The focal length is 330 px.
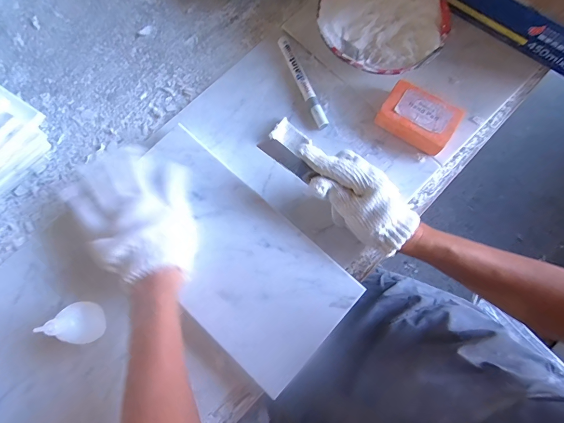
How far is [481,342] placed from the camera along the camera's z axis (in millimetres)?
411

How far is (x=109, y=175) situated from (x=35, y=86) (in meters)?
0.242

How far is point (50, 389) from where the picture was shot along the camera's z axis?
0.375 m

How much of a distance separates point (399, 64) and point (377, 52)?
35 millimetres

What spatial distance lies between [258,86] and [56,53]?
31.3cm

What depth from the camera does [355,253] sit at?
0.419m

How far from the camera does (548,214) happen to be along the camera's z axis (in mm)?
1298

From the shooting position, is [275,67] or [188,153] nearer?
[188,153]

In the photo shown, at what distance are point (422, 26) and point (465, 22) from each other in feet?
0.354

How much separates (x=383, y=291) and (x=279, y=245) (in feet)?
0.728

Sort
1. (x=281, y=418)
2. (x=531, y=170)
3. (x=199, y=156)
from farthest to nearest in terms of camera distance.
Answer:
1. (x=531, y=170)
2. (x=281, y=418)
3. (x=199, y=156)

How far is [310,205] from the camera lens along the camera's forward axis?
16.17 inches

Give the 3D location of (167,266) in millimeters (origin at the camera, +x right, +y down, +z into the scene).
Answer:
(-116, 55, 333)

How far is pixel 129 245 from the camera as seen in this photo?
1.120ft

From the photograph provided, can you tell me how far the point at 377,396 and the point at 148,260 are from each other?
0.282 metres

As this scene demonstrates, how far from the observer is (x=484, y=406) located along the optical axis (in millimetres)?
321

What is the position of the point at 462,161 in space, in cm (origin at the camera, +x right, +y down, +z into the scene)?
(24.4, -6.8, 44.8)

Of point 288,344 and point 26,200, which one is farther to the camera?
point 26,200

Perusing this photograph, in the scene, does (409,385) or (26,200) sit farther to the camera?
(26,200)

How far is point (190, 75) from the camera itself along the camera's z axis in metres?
0.481

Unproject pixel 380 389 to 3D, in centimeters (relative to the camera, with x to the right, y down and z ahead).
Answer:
(10.8, 19.6, 36.4)

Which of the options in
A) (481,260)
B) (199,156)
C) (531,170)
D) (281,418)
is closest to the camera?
(481,260)

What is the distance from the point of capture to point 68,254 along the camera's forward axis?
41.0cm
